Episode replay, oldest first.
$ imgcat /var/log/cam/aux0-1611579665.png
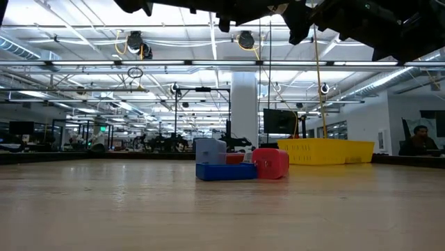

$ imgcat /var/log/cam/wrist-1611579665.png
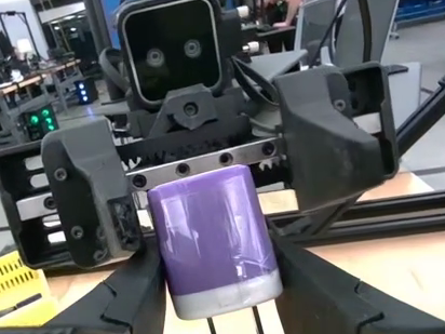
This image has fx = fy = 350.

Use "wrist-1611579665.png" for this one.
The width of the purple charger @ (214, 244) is 3 centimetres.
